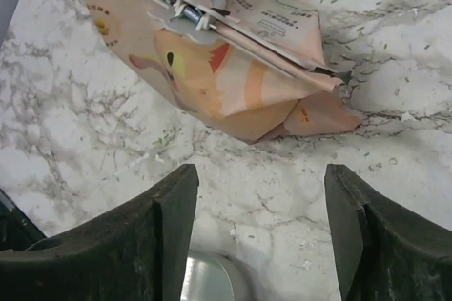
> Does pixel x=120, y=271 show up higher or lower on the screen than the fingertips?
Lower
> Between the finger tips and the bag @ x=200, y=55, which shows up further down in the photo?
The finger tips
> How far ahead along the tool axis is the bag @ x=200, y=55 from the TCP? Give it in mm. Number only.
131
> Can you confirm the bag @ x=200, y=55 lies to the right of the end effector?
No
